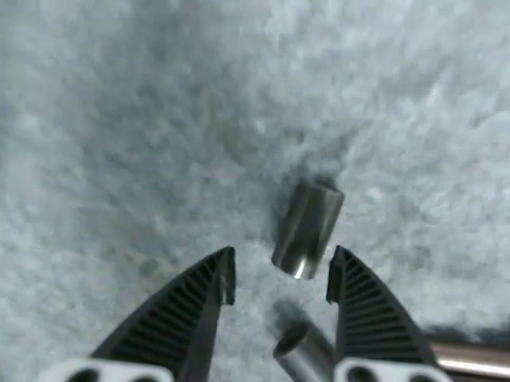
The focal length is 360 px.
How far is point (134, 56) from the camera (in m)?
0.154
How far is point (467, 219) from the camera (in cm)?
13.7
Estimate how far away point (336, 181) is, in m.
0.143
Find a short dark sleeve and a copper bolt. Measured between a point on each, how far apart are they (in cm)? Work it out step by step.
Short dark sleeve: pixel (307, 228), depth ≈ 13.6 cm
Copper bolt: pixel (472, 358), depth ≈ 13.0 cm
Gap in the image plane ≈ 7.5 cm
Depth gap = 13.6 − 13.0 = 0.6 cm
Distance = √(gap in the image plane² + depth gap²) = √(7.5² + 0.6²) = 7.5 cm
